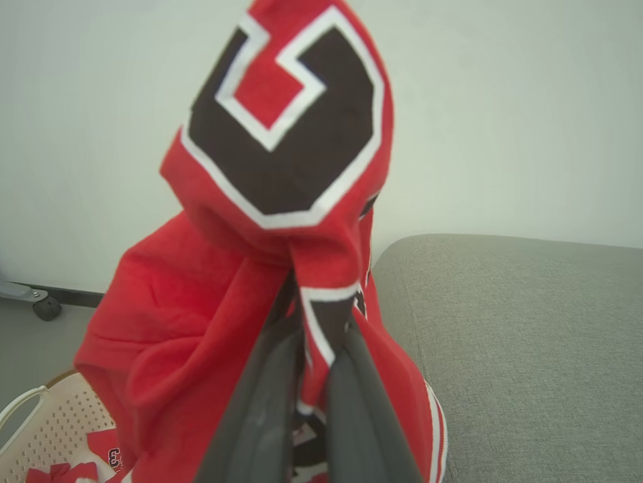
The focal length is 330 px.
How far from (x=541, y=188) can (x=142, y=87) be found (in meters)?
0.717

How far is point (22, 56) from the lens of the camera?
1.914 ft

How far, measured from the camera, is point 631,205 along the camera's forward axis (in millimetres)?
552

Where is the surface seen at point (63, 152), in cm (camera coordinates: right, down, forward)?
(-51.7, -17.9, 65.8)

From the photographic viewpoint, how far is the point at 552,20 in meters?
0.464

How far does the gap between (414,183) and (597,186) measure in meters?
0.310

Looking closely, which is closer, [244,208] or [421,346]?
[244,208]

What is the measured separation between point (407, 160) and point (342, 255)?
0.545 metres

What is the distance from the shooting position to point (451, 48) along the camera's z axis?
50.0cm

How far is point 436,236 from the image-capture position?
56.1 centimetres

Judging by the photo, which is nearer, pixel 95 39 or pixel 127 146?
pixel 95 39

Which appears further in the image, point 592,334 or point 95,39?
point 95,39

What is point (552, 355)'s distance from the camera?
11.45 inches

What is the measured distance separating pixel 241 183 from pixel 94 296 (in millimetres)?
937

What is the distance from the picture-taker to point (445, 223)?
617 mm

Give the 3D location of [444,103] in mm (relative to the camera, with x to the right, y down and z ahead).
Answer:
(196, -219, 533)

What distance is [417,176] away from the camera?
0.589 m
